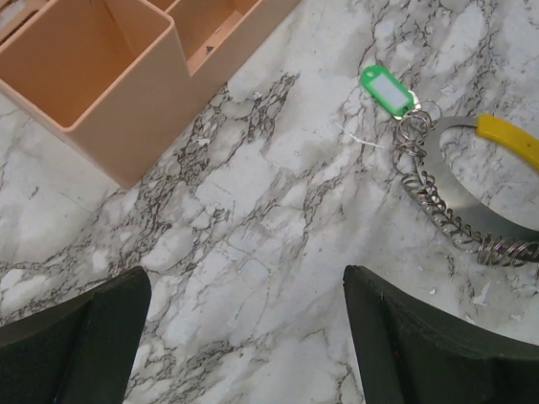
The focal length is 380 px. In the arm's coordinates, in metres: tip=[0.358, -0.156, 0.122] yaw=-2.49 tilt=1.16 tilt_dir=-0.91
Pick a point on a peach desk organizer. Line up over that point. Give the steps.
Peach desk organizer: pixel (145, 78)
Spot straight below the gripper: (256, 300)
Gap right in the image ≈ -0.059 m
Gap up in the image ≈ 0.114 m
Image right, in the arm's axes = (cos(yaw), sin(yaw)) = (cos(-2.49), sin(-2.49)) = (-0.795, -0.606)
Image up, in the arm's axes = (-sin(yaw), cos(yaw)) = (0.606, -0.795)
Move = gap right · image right + gap up · image up = -0.059 · (-0.795, -0.606) + 0.114 · (0.606, -0.795) = (0.116, -0.055) m
Target = tip + move = (0.358, -0.156) + (0.116, -0.055) = (0.474, -0.211) m
Length of the move = √(0.116² + (-0.055)²) = 0.128 m
Already lined up (within 0.02 m)? 0.128 ≥ 0.02, so no
